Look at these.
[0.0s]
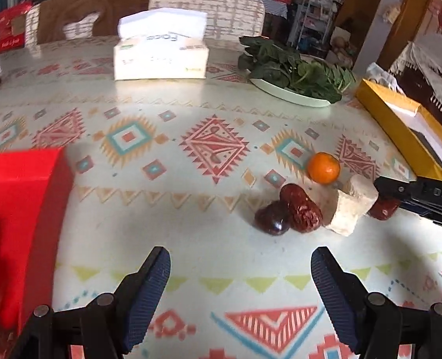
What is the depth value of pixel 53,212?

14.3 cm

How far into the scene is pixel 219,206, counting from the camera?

19.5 cm

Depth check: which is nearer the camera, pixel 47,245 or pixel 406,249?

pixel 47,245

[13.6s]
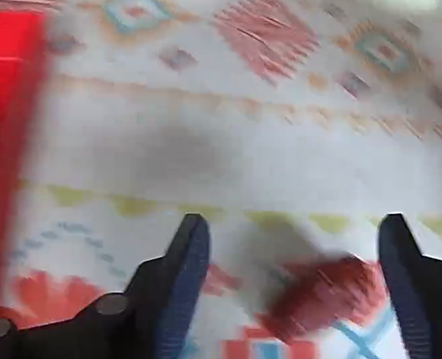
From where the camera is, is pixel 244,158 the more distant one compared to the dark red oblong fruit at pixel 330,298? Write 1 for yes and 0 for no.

1

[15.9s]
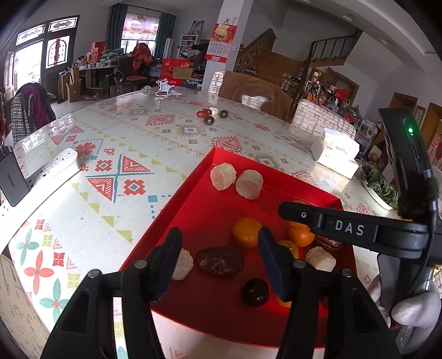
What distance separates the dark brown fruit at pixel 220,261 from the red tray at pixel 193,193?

10.6 cm

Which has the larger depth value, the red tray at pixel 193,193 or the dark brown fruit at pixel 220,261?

the red tray

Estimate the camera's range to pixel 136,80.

237.3 cm

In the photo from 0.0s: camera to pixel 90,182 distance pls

19.0 cm

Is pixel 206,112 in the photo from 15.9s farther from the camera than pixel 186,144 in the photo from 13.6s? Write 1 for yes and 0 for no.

1

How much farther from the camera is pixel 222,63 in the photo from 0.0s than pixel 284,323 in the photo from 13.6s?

25.8 cm

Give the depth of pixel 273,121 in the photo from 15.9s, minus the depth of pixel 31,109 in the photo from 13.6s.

39.7 cm

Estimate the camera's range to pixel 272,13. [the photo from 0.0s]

219.6 cm

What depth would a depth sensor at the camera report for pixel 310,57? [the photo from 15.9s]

248.6 cm

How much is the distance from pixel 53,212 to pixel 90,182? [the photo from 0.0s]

5.1 cm

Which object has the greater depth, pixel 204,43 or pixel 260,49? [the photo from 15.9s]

pixel 260,49

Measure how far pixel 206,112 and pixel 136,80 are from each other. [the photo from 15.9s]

297.8 cm

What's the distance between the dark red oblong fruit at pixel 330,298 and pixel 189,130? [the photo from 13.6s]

10.9 cm

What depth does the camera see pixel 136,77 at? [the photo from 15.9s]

242.5 cm

